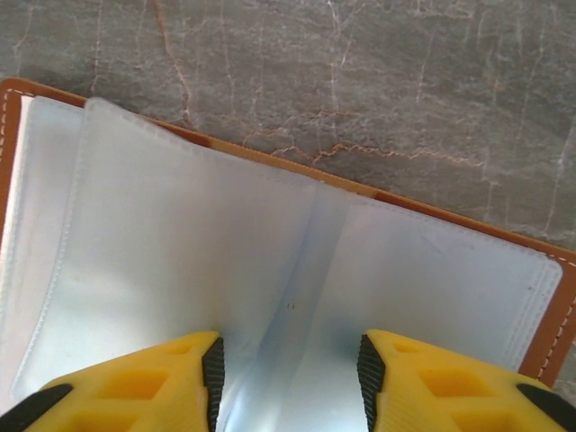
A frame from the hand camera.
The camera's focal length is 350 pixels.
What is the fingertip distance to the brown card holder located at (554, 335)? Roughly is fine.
The straight-line distance between the gripper tips and the brown card holder located at (554, 335) is 67 mm.

